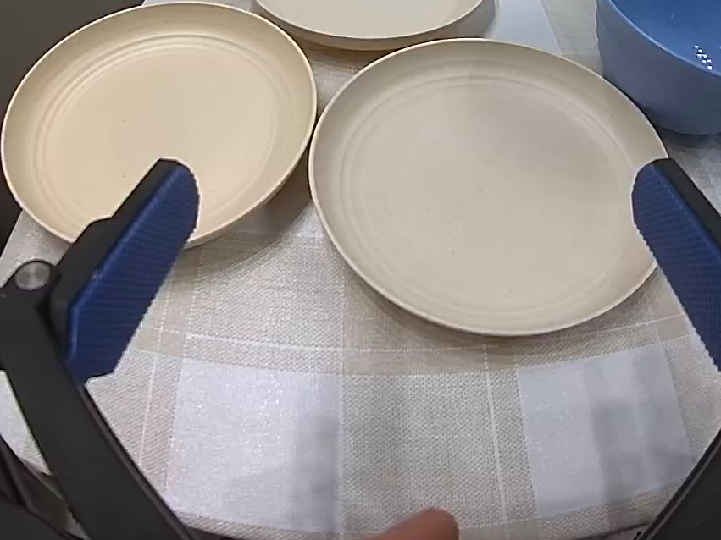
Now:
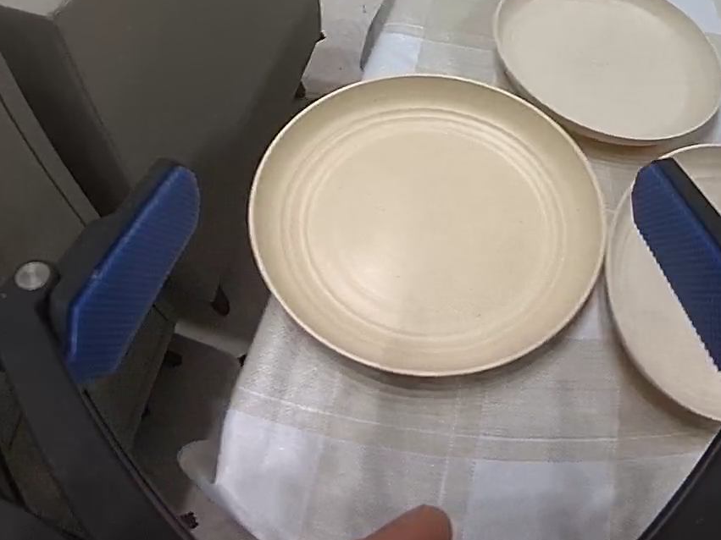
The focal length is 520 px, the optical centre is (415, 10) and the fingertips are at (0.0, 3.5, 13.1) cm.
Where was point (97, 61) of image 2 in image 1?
out of view
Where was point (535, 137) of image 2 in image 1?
[265, 46]
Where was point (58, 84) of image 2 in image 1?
out of view
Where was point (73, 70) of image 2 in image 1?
out of view
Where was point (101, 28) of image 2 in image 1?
out of view
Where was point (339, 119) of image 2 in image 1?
[89, 53]
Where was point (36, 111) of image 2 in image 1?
out of view
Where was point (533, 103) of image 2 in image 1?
[270, 19]
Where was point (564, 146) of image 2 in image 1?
[286, 48]
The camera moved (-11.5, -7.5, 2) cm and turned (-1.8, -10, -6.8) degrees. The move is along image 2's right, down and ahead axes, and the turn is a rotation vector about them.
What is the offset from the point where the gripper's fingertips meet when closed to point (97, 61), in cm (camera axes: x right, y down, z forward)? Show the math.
Same point in image 1: out of view, so can't triangulate
Estimated depth ≈ 24.3 cm
Right of the camera ≈ -17.2 cm
Down from the camera ≈ 2.8 cm
Offset = (right, down, depth) − fingertips = (-17.2, 2.8, 24.3) − (0.0, 3.5, 13.1) = (-17.2, -0.7, 11.2) cm
Between the fingers? no
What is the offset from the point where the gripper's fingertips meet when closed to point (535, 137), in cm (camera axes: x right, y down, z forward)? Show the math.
Same point in image 1: (265, 46)
Lens distortion: small
Without the rotation = (265, 46) rotated by (1.8, 10, 6.8) degrees = (357, 17)
Parallax in x = 357 − 535 = -178 px
Pixels from centre = 357 − 415 = -58 px
Depth = (focal length × move right − pixels from centre × move ahead) / parallax = (520 × (-11.5) − (-58) × 2) / (-178) = (-5980 − (-116)) / (-178) = -5864 / (-178) = 32.9 cm
Right of the camera ≈ 7.9 cm
Down from the camera ≈ 8.4 cm
Offset = (right, down, depth) − fingertips = (7.9, 8.4, 32.9) − (0.0, 3.5, 13.1) = (7.9, 4.9, 19.8) cm
Between the fingers? no
